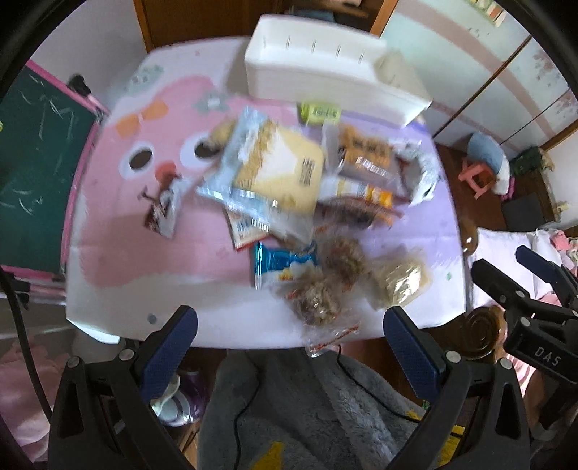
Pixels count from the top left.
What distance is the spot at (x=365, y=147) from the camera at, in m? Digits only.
0.264
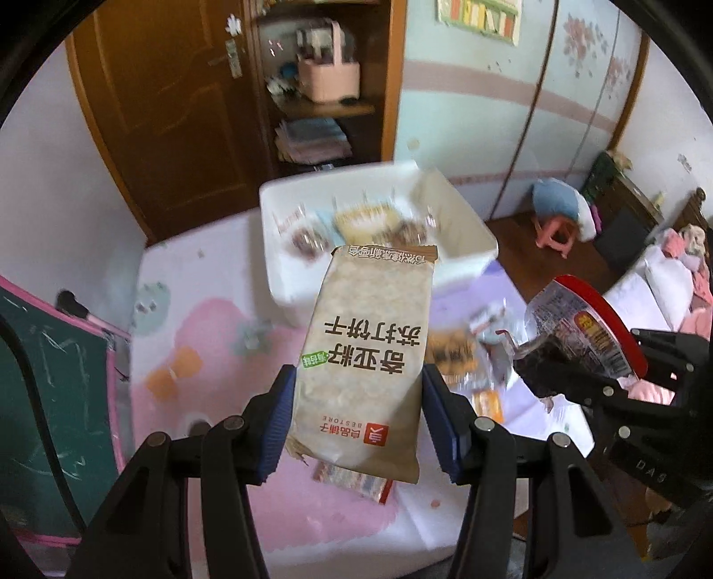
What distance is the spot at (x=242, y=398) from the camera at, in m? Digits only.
0.319
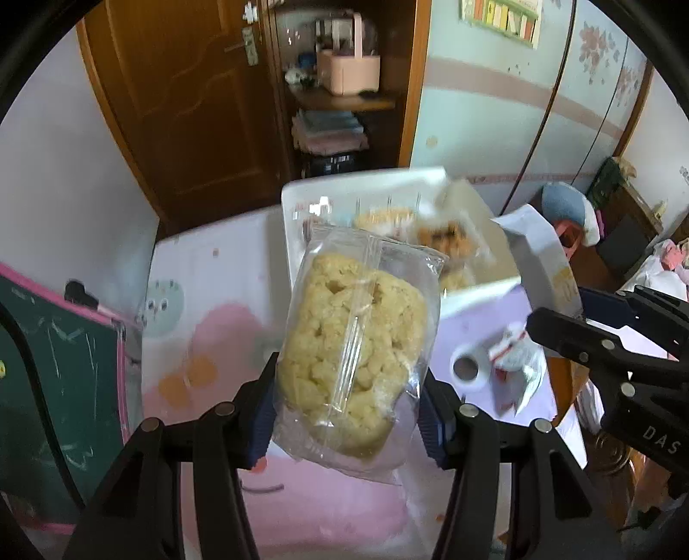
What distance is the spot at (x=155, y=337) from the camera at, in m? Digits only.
0.352
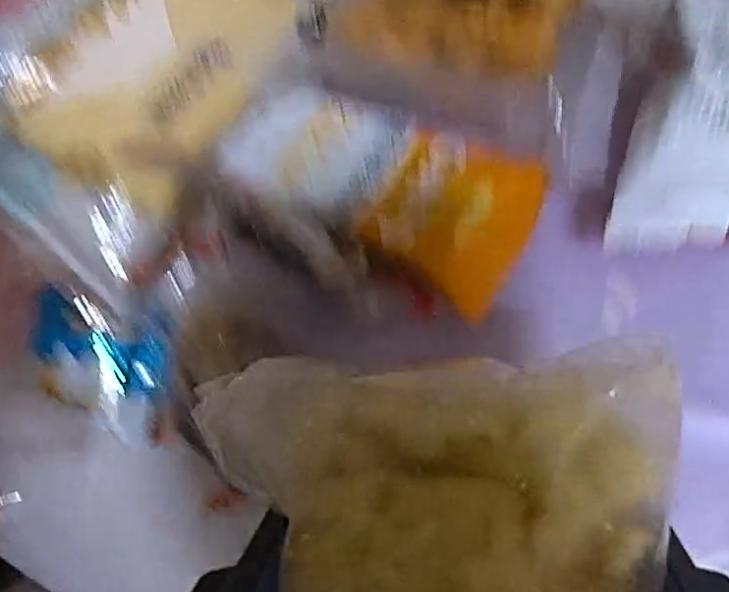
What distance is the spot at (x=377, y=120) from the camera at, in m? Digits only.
0.192
